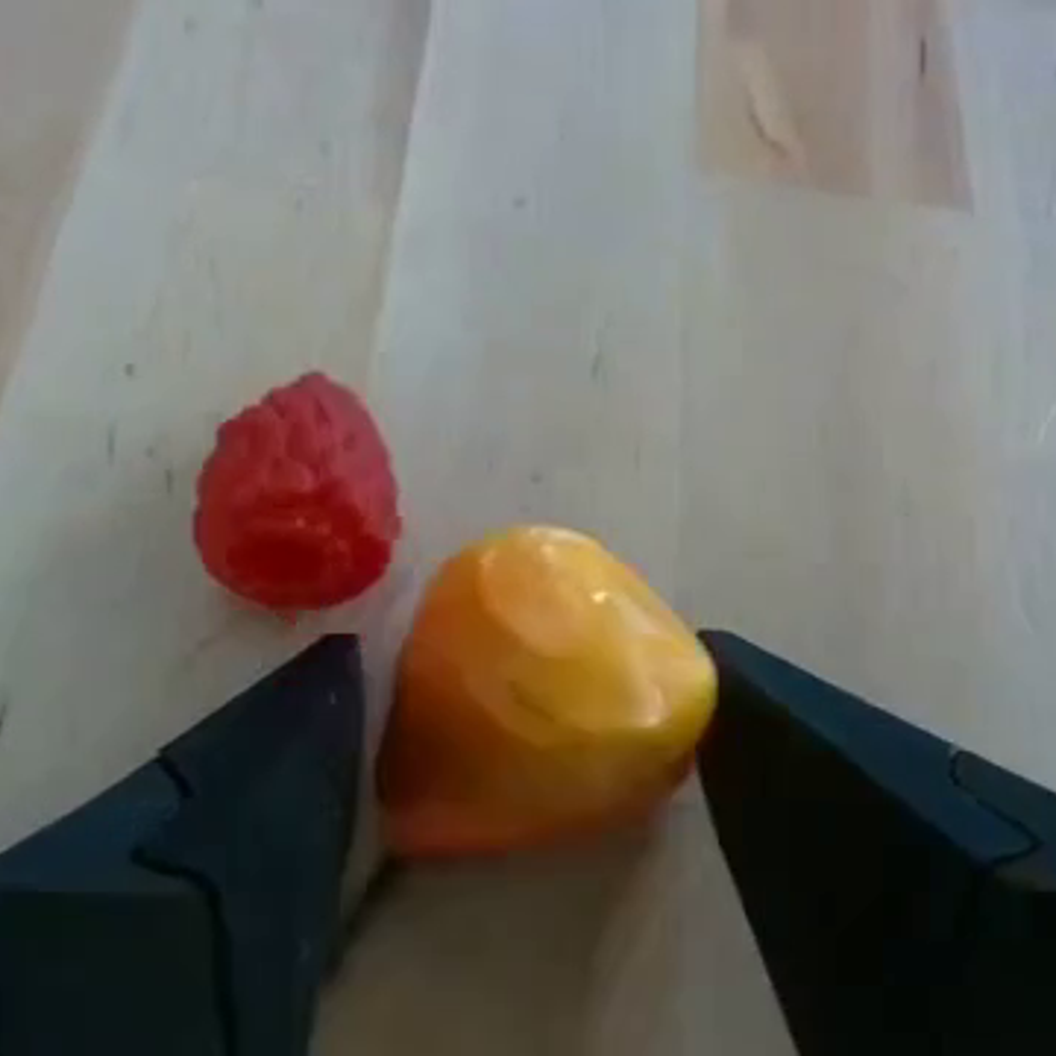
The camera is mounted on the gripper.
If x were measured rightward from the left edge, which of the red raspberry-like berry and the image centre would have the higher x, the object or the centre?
the centre
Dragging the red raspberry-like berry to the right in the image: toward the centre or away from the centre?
toward the centre
